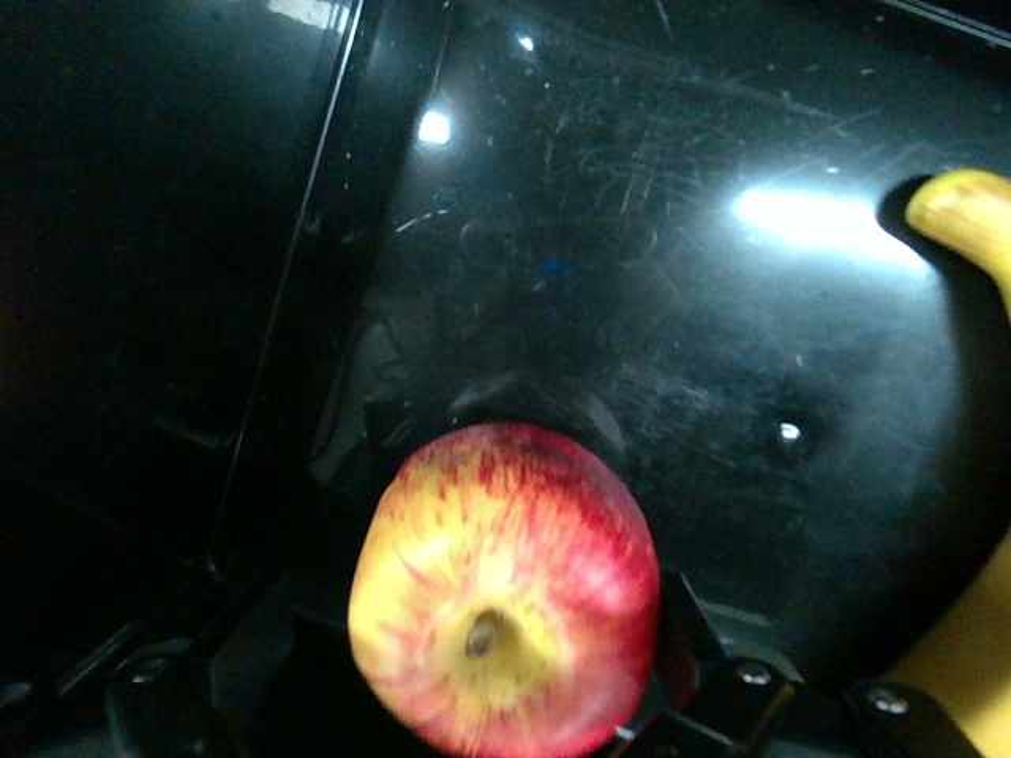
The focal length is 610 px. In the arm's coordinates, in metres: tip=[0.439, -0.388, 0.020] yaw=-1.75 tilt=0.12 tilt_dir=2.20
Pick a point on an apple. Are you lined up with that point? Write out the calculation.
Apple: at (503, 608)
Where the gripper would land: (472, 617)
Gap right in the picture ≈ 0.012 m
Gap up in the picture ≈ 0.027 m
Picture right, in the arm's axes = (cos(yaw), sin(yaw)) = (cos(-1.75), sin(-1.75)) = (-0.178, -0.984)
Picture up, in the arm's axes = (-sin(yaw), cos(yaw)) = (0.984, -0.178)
Move = gap right × picture right + gap up × picture up = 0.012 × (-0.178, -0.984) + 0.027 × (0.984, -0.178) = (0.024, -0.017) m
Target = tip + move = (0.439, -0.388) + (0.024, -0.017) = (0.463, -0.405) m
Length of the move = √(0.024² + (-0.017)²) = 0.029 m
Lined up (within 0.02 m)? 0.029 ≥ 0.02, so no
